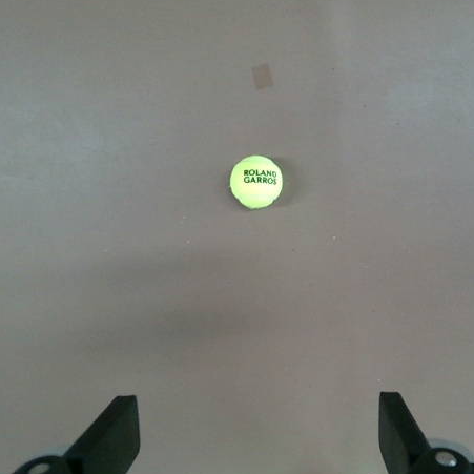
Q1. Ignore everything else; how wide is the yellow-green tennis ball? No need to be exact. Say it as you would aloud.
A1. Seven centimetres

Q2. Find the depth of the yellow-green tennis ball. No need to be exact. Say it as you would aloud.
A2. Fifty-one centimetres

